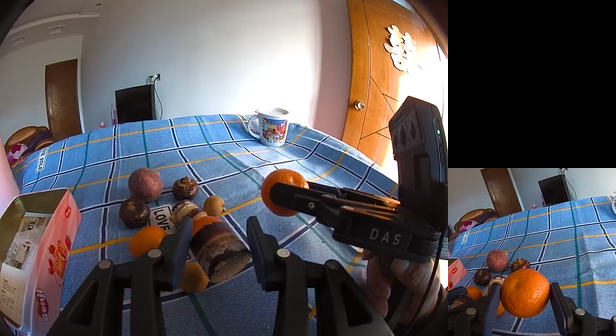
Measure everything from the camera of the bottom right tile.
Can you estimate how wide the mandarin orange near (525, 293) actually is (meters)?
=> 0.041 meters
